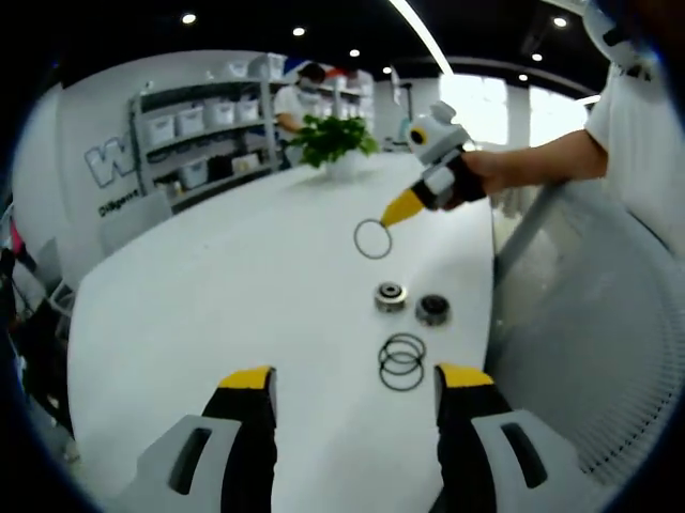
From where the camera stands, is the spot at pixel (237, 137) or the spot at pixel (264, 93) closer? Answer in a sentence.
That would be the spot at pixel (264, 93).
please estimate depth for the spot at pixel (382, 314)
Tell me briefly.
0.270 m or so.
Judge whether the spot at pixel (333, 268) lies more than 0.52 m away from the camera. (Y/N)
N
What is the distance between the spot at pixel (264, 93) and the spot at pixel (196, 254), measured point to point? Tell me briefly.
Just about 2.351 m.
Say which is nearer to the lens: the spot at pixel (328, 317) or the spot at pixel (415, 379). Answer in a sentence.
That would be the spot at pixel (415, 379).
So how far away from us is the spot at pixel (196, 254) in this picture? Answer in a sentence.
I'd say 0.452 m.
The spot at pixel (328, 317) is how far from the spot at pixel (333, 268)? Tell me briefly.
Around 0.107 m.
